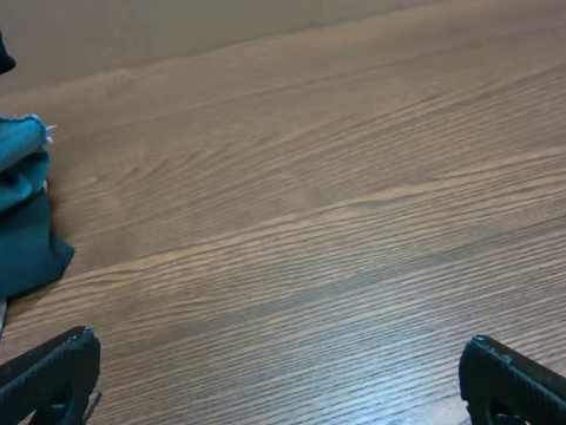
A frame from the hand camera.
**Question:** State how much farther from the camera pixel (57,25) is than pixel (37,314). Tell me briefly.
**Answer:** The range offset of pixel (57,25) beyond pixel (37,314) is 227 mm.

**Question:** Need to know how much deeper pixel (76,51) is than pixel (334,344). Tell me briefly.
**Answer:** Compared with pixel (334,344), pixel (76,51) is farther from the lens by 289 mm.

**Question:** Which has the lower depth value, pixel (565,25) or pixel (438,280)? Tell me briefly.
**Answer:** Between pixel (565,25) and pixel (438,280), the one closer to the camera is pixel (438,280).

**Question:** What distance separates pixel (2,256) from the camera? Tell me briefly.
**Answer:** In this image, the depth of pixel (2,256) is roughly 258 mm.

**Question:** Length of the straight line joining pixel (57,25) and pixel (565,25)? Tell me briefly.
**Answer:** From pixel (57,25) to pixel (565,25) it is 672 mm.

**Question:** How long would a straight line from pixel (438,280) to pixel (334,344) be? Tell me briefly.
**Answer:** Pixel (438,280) and pixel (334,344) sit about 85 mm from each other.

